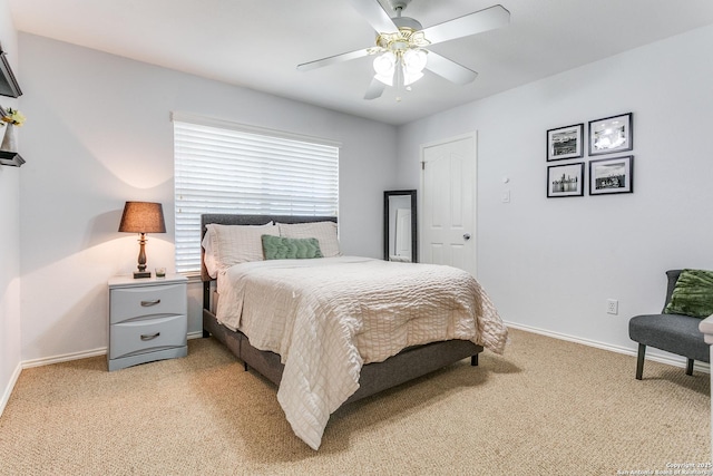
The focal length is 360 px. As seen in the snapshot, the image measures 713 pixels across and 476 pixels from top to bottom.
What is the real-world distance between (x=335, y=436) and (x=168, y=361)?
1.67 metres

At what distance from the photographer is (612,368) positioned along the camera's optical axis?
103 inches

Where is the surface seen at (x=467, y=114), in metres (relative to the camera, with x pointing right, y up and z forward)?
(1.29, 1.44, 4.16)

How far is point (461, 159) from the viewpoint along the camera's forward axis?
423 cm

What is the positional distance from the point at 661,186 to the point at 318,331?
287 cm

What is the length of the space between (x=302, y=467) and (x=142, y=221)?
87.7 inches

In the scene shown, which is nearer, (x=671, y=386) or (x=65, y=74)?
(x=671, y=386)

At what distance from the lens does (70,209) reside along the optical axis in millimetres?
2818

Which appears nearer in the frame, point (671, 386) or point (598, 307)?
point (671, 386)

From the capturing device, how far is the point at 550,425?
186 centimetres

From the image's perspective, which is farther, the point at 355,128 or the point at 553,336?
the point at 355,128

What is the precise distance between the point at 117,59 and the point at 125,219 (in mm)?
1380

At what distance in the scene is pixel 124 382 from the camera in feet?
7.80

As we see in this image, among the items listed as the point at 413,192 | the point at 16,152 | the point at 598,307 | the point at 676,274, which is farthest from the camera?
the point at 413,192

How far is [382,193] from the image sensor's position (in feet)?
16.1

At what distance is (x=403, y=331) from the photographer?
2.12m

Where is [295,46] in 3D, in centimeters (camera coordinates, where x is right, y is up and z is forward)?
(-48, 151, 281)

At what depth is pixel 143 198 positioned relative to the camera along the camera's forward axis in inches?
123

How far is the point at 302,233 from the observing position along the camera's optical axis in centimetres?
370

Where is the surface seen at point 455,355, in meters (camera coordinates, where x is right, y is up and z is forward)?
(0.69, -0.81, 2.48)

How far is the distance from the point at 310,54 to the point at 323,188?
1.68m

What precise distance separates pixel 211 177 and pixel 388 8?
222cm

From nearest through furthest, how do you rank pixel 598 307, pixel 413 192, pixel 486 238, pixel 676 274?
pixel 676 274 → pixel 598 307 → pixel 486 238 → pixel 413 192
